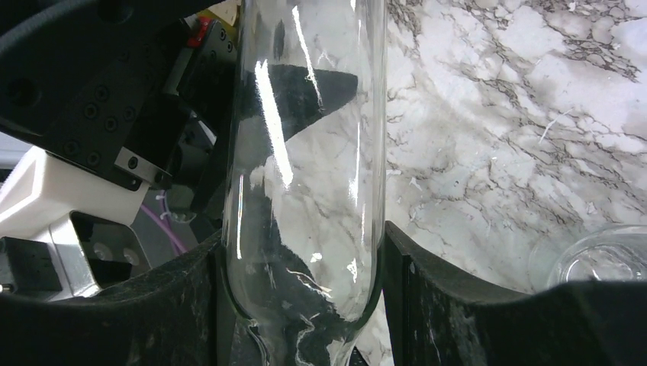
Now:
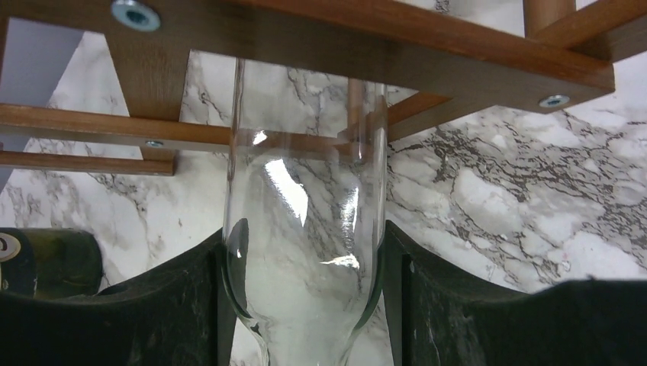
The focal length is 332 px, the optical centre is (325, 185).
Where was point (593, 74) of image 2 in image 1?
out of view
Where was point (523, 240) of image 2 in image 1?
[495, 10]
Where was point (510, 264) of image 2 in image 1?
[487, 21]
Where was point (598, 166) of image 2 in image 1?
out of view
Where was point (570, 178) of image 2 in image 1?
out of view
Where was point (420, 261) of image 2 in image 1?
on the gripper
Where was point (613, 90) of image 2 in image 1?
out of view
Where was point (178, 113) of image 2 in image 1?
out of view
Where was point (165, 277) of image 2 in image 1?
on the gripper
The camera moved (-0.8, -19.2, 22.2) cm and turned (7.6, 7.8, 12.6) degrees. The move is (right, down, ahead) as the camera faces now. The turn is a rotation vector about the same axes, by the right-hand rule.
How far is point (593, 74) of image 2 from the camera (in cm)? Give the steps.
In image 1: out of view, so can't triangulate
Depth by eye ≈ 8.4 cm
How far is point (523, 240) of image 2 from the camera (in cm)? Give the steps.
In image 1: (495, 10)
Lens distortion: small
Without the rotation = (495, 10) rotated by (-7.6, -7.8, -12.6) degrees = (401, 45)
Disparity in y = 45 - 240 = -195 px
Pixels from centre = 45 - 185 = -140 px
Depth = (focal length × move down - pixels from centre × move ahead) / disparity = (332 × (-19.2) - (-140) × 22.2) / (-195) = (-6374.4 - (-3108)) / (-195) = -3266.4 / (-195) = 16.8 cm
